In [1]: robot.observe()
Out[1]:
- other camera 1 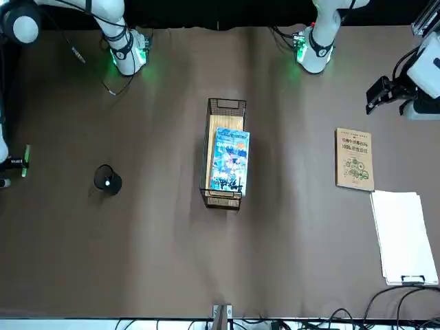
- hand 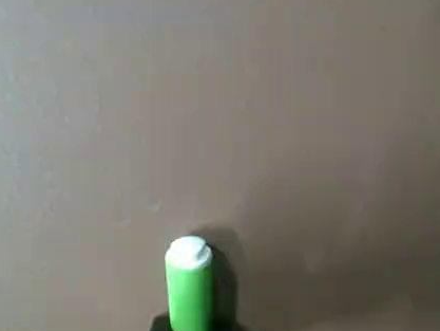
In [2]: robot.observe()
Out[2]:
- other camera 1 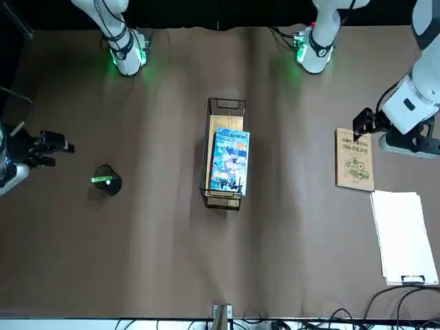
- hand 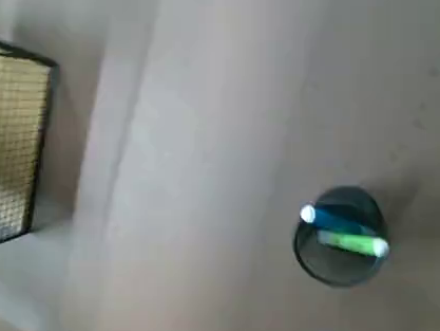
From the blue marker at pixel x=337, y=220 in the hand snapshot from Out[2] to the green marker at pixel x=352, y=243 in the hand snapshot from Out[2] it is 3.0 cm.
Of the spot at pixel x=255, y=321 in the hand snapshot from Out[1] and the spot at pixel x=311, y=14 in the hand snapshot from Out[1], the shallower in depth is the spot at pixel x=311, y=14 in the hand snapshot from Out[1].
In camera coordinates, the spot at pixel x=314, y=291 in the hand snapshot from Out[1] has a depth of 14.7 cm.
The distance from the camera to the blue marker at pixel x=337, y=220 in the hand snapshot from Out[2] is 40.0 cm.
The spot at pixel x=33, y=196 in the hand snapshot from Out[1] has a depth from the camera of 13.4 cm.
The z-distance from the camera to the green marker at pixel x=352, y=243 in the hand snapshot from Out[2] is 40.3 cm.
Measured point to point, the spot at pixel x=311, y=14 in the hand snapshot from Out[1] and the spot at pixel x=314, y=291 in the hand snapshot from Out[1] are 9.3 cm apart.
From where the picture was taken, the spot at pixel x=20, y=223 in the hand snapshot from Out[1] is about 13.7 cm away.
